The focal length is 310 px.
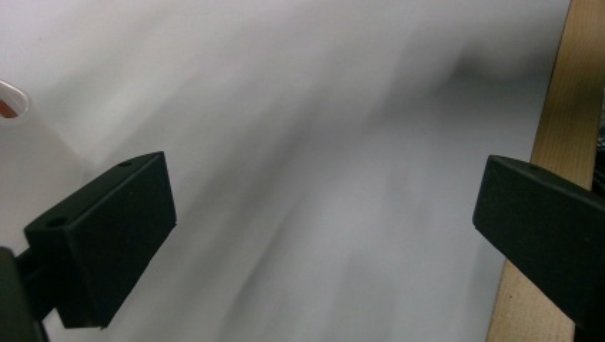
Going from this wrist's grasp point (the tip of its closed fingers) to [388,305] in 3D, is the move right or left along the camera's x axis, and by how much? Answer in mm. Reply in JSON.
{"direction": "right", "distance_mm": 24}

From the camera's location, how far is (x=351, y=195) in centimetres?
15.2

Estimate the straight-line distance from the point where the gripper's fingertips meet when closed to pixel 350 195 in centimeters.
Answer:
4.4

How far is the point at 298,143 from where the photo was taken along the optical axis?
174 mm

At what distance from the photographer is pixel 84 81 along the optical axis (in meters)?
0.227

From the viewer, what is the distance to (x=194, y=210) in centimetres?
15.6

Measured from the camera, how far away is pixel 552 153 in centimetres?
15.3

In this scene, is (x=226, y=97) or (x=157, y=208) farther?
(x=226, y=97)

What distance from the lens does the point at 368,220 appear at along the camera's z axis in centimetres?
14.4

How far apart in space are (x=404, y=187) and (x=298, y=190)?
52mm

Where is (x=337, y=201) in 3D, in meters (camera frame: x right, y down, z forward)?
(0.017, 0.015, 0.151)

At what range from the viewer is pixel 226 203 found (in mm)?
156

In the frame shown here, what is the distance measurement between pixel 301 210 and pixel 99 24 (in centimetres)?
26.4

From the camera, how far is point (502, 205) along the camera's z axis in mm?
82

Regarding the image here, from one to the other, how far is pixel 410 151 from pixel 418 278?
0.066 metres

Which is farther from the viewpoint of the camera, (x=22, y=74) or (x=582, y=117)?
(x=22, y=74)

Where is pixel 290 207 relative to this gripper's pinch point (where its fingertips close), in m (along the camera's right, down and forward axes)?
(-0.016, 0.016, 0.040)

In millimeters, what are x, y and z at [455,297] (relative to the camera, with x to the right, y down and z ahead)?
(60, 50, 121)

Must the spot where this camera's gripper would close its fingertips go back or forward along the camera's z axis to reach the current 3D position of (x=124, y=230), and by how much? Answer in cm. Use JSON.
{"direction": "back", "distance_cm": 4.1}

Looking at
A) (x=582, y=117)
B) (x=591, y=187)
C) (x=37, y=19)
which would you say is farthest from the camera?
(x=37, y=19)

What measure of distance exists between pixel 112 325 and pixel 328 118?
0.145 m

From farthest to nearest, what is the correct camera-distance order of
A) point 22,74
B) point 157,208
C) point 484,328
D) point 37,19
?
point 37,19 → point 22,74 → point 484,328 → point 157,208

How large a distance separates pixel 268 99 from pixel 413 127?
0.089 metres

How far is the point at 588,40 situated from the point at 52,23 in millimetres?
424

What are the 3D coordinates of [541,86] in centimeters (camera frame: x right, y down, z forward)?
(14.0, -5.0, 18.0)

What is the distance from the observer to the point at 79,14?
0.287 metres

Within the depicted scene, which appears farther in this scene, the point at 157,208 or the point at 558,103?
the point at 558,103
